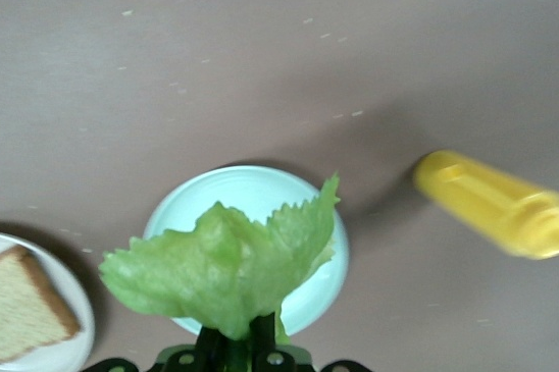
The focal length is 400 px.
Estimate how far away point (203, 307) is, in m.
0.15
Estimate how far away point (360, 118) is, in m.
0.38
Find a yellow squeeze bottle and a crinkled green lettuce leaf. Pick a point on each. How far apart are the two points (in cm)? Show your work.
Yellow squeeze bottle: at (499, 204), depth ≈ 28.1 cm
Crinkled green lettuce leaf: at (223, 268), depth ≈ 14.7 cm
Offset across the image ≈ 18.3 cm
Depth offset = 28.1 − 14.7 = 13.4 cm
Total distance = √(offset across the image² + depth offset²) = √(18.3² + 13.4²) = 22.7 cm
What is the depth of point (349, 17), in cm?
34.8
